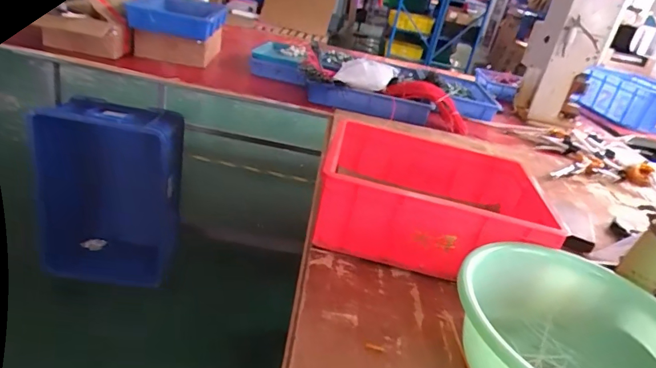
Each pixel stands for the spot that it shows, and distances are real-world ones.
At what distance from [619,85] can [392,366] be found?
2.063 meters

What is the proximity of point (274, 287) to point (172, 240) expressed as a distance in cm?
41.3

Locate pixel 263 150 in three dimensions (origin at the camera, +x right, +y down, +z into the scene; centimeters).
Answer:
(-36.0, -19.1, 253.4)

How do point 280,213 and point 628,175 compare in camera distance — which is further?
point 280,213

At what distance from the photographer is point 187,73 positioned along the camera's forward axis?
1.410m

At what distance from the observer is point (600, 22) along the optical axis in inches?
60.82

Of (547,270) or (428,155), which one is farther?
(428,155)

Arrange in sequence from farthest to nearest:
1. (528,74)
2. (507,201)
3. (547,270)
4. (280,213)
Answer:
1. (280,213)
2. (528,74)
3. (507,201)
4. (547,270)

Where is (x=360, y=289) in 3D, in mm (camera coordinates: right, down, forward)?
(49, 161, 692)

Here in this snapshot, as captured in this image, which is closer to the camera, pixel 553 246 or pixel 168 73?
pixel 553 246

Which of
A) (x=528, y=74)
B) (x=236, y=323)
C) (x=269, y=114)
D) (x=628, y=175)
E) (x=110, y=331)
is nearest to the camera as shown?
(x=628, y=175)

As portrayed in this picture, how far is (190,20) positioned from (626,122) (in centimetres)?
192.5

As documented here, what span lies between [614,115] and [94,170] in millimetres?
2183

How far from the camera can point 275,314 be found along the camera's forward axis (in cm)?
166.9

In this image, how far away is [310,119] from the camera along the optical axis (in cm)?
275.4

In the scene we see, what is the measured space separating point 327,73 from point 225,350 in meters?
1.048

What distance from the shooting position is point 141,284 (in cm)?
159.8

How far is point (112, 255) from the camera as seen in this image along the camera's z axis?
1620mm

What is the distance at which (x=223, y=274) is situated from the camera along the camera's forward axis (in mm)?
1684

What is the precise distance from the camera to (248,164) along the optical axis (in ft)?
8.058

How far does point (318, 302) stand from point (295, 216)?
1435mm

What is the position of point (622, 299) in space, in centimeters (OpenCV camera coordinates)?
(41.4, 16.3, 63.5)

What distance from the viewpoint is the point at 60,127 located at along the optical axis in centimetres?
127.0
